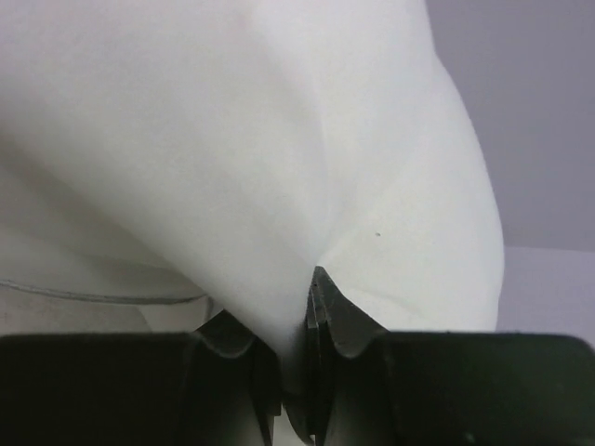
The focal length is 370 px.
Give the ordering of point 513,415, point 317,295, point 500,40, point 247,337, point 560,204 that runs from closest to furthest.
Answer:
point 513,415 < point 247,337 < point 317,295 < point 500,40 < point 560,204

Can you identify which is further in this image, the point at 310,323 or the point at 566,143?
the point at 566,143

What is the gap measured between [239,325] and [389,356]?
5.5 centimetres

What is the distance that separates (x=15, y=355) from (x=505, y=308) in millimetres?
841

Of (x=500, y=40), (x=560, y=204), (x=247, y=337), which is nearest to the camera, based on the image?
(x=247, y=337)

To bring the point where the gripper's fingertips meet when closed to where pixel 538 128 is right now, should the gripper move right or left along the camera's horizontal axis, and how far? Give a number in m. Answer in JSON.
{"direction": "right", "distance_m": 0.346}

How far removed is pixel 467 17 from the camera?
0.45m

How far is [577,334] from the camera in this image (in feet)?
2.12

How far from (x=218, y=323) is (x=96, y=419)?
5.7cm

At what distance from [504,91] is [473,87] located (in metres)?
0.04

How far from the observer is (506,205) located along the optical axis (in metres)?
0.70

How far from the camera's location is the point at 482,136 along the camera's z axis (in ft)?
1.94

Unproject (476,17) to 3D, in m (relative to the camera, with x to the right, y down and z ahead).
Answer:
(0.210, -0.261, 0.441)

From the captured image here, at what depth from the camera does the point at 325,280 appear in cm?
12.0

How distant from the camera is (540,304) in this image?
707 mm

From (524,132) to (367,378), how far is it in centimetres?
62.5

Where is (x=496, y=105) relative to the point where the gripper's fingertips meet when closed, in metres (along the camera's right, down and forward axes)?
(0.285, -0.200, 0.382)

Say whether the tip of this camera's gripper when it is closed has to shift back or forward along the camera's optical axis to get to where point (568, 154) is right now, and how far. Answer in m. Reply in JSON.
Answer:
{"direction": "forward", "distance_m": 0.395}

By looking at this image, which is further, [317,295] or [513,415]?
[317,295]

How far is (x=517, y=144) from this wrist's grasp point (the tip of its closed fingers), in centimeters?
56.3

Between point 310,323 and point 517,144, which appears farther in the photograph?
point 517,144

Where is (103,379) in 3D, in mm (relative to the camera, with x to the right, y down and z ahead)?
(-17, 12, 29)

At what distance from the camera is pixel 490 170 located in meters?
0.65

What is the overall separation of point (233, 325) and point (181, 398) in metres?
0.05

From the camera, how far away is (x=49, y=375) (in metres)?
0.03

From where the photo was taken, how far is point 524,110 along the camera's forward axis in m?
0.52

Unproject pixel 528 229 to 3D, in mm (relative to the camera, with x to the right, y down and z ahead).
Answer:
(451, 1, 733)
